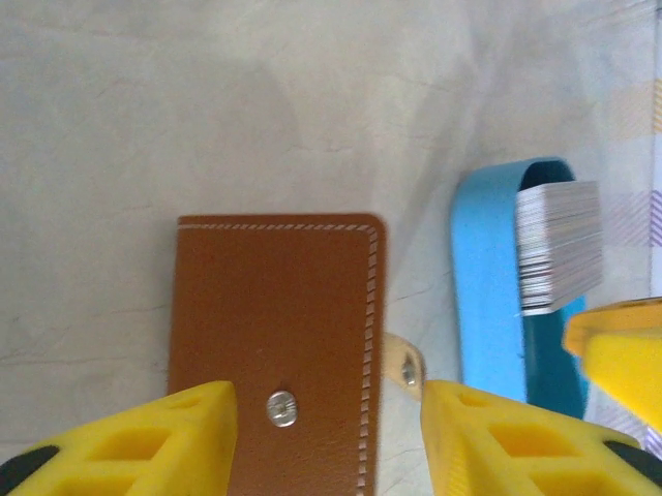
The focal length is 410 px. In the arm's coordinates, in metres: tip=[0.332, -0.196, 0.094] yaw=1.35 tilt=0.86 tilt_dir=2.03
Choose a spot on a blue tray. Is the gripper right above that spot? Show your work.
Blue tray: at (515, 359)
Going straight down, the gripper lands at: (267, 381)
Gap right in the image ≈ 0.164 m
Gap up in the image ≈ -0.021 m, after correcting for the viewing angle (in raw pixels, the point is above the landing spot)
Image right, in the arm's axes = (cos(yaw), sin(yaw)) = (cos(1.35), sin(1.35)) = (0.219, 0.976)
Image up, in the arm's axes = (-sin(yaw), cos(yaw)) = (-0.976, 0.219)
Move = gap right · image right + gap up · image up = 0.164 · (0.219, 0.976) + (-0.021) · (-0.976, 0.219) = (0.056, 0.155) m
Goal = tip + move = (0.332, -0.196) + (0.056, 0.155) = (0.388, -0.041) m
Length of the move = √(0.056² + 0.155²) = 0.165 m
Lined up (within 0.02 m)? 0.165 ≥ 0.02, so no
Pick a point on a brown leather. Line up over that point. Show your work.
Brown leather: at (279, 300)
Going straight down, the gripper lands at: (267, 381)
Gap right in the image ≈ 0.003 m
Gap up in the image ≈ 0.022 m
Image right, in the arm's axes = (cos(yaw), sin(yaw)) = (cos(1.35), sin(1.35)) = (0.219, 0.976)
Image up, in the arm's axes = (-sin(yaw), cos(yaw)) = (-0.976, 0.219)
Move = gap right · image right + gap up · image up = 0.003 · (0.219, 0.976) + 0.022 · (-0.976, 0.219) = (-0.021, 0.008) m
Goal = tip + move = (0.332, -0.196) + (-0.021, 0.008) = (0.311, -0.188) m
Length of the move = √((-0.021)² + 0.008²) = 0.022 m
Lined up before moving (within 0.02 m)? 0.022 ≥ 0.02, so no
